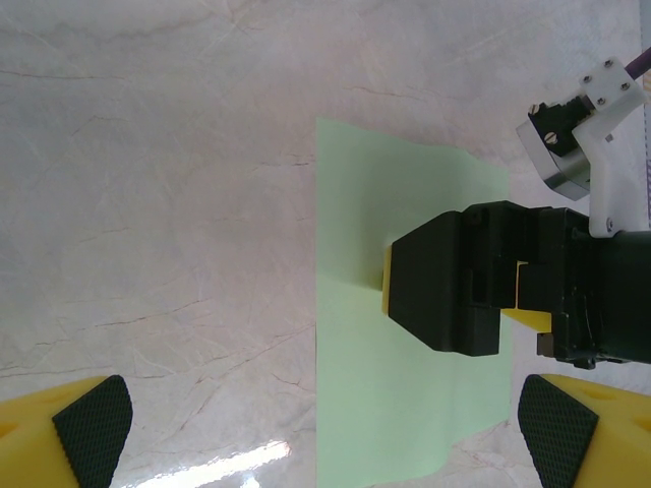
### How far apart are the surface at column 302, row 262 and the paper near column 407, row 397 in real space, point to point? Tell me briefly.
Best guess: 11.1 centimetres.

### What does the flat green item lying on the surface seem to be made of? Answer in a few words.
Paper or thin card

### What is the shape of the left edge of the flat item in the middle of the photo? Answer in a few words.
A straight line

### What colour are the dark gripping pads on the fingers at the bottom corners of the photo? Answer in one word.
Black

